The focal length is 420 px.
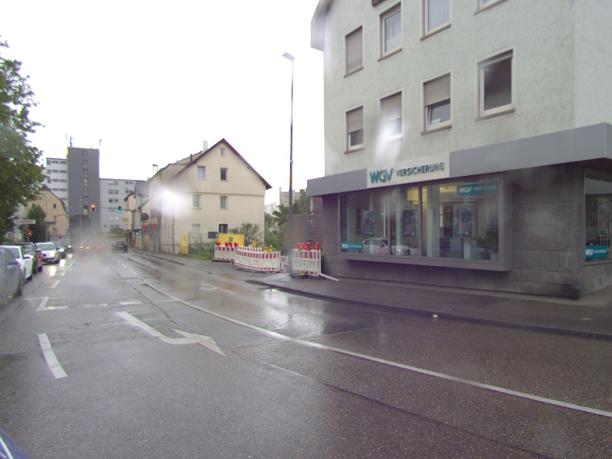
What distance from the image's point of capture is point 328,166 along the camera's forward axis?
16.6m

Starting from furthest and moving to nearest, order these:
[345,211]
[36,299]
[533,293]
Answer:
[345,211]
[36,299]
[533,293]

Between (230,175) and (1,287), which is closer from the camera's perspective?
(1,287)

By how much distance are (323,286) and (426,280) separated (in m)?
3.40

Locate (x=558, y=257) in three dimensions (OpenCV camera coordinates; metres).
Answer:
(5.68, 0.60, 9.12)

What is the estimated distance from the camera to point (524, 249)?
9793 millimetres

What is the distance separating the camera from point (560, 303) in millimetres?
8672

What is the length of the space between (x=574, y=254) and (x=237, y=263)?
64.2 feet

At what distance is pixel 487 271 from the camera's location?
1060 cm

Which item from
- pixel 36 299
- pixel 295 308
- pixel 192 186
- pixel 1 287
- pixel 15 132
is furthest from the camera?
pixel 192 186

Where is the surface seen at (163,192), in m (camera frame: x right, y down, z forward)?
(-15.90, -3.98, 48.67)

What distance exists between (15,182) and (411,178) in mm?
28692

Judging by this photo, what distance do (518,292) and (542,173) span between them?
2839mm

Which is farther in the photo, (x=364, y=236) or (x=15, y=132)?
(x=15, y=132)

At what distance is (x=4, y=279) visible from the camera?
10.6 meters

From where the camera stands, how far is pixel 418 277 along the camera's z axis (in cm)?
1264

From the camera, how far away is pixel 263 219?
46821 millimetres

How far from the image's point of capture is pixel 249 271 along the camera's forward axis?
75.1 feet

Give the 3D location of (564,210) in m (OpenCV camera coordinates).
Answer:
(5.74, -0.41, 8.99)

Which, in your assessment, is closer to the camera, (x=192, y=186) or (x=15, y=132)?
(x=15, y=132)

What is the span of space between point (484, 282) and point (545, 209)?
239cm

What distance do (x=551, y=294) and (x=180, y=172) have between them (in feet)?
127

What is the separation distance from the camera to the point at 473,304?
10929 mm
